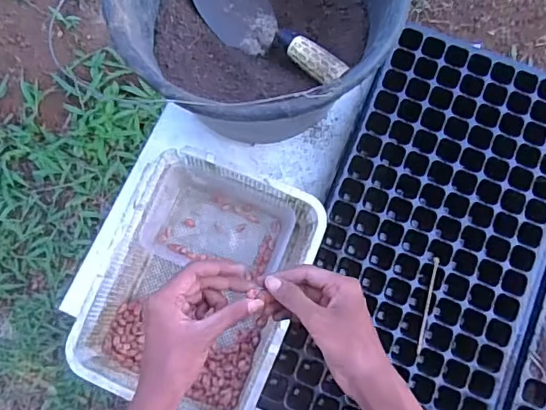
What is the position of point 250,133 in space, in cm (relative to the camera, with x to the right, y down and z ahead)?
(-3.0, -9.6, 70.9)

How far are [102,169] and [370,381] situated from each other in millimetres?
1082

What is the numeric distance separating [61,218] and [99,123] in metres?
0.260

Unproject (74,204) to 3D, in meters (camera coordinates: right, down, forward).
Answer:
(-0.511, -0.001, 1.357)

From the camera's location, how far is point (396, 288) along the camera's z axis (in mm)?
666

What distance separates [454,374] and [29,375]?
1.067 metres

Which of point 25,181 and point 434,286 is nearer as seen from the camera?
point 434,286

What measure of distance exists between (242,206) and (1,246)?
917mm

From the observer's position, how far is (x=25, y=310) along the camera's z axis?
51.70 inches

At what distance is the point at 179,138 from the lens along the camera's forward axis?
71.4 cm

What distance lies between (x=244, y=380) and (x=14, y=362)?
2.997 ft

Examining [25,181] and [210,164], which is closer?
[210,164]

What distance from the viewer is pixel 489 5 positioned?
1.407m

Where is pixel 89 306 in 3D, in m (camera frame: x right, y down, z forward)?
(-0.208, 0.115, 0.598)

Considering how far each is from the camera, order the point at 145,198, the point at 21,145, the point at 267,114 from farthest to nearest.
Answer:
1. the point at 21,145
2. the point at 145,198
3. the point at 267,114

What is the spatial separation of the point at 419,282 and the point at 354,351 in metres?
0.222

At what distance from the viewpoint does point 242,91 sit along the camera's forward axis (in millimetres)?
614

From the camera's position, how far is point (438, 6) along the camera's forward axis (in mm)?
1399

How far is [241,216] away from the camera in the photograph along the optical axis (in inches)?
26.95

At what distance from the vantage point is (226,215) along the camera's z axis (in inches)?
26.95

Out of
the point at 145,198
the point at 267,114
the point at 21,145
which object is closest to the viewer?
the point at 267,114

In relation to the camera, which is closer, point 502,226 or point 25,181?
point 502,226

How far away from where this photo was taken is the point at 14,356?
1.297 meters
